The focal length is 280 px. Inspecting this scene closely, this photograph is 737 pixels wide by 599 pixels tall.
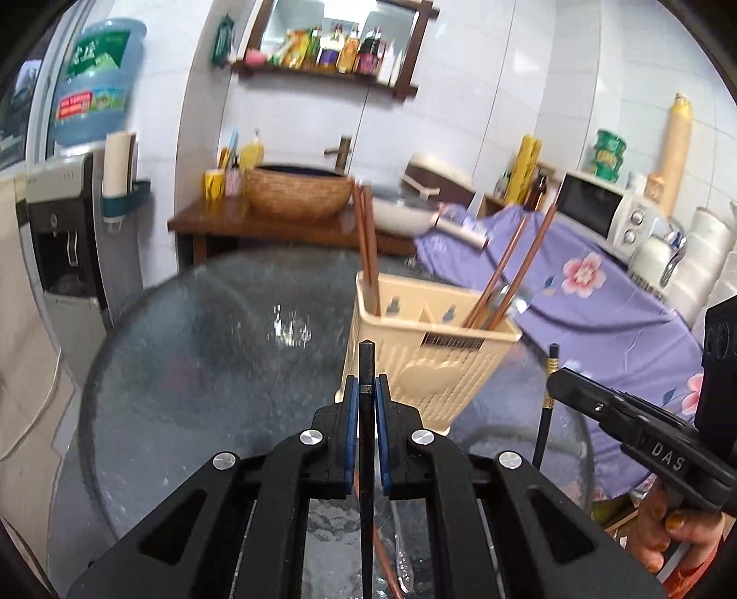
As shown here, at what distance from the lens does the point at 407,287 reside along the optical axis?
257 millimetres

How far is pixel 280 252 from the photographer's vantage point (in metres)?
0.615

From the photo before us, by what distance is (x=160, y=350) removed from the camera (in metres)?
0.298

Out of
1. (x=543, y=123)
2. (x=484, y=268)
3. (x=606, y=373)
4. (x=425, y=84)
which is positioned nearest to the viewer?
(x=606, y=373)

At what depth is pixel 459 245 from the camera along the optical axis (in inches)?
34.06

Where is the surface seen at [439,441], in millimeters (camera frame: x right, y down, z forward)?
(21, 39, 75)

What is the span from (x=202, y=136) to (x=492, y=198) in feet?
4.257

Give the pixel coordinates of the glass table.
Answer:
(184, 369)

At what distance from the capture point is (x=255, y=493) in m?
0.064

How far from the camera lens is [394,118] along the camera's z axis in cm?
101.0

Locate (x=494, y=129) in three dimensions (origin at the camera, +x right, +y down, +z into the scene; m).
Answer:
(0.621, -0.880, 1.075)

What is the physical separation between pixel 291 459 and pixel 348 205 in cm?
113.2

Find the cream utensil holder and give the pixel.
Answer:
(428,363)

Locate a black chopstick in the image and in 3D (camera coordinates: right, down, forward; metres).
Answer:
(366,369), at (0.000, 0.025, 0.118)

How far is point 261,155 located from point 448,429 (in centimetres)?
115.7

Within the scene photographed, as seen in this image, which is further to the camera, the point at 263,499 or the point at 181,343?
the point at 181,343

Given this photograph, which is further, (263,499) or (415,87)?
(415,87)

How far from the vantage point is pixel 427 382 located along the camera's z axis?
233 millimetres

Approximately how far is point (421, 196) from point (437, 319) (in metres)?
0.752

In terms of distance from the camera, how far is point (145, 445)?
192 mm
